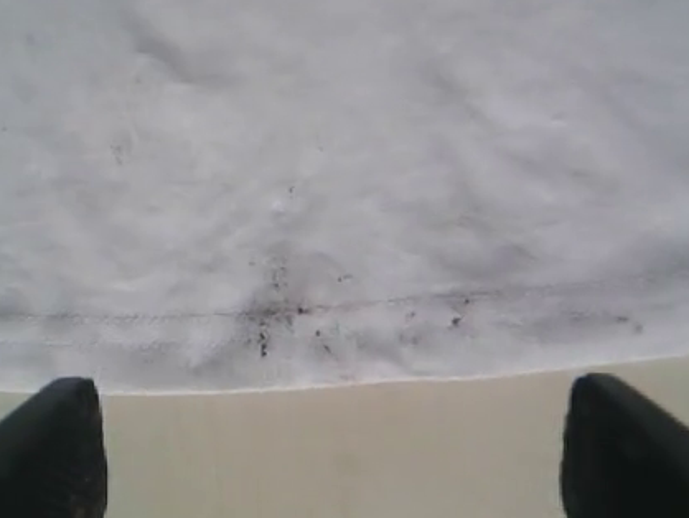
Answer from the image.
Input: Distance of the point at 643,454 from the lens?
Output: roughly 9.6 centimetres
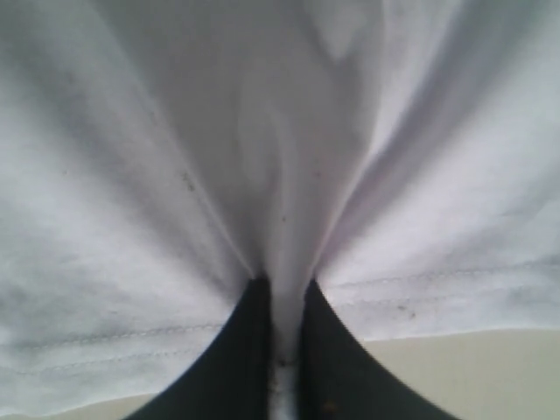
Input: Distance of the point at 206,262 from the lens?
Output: roughly 12.4 centimetres
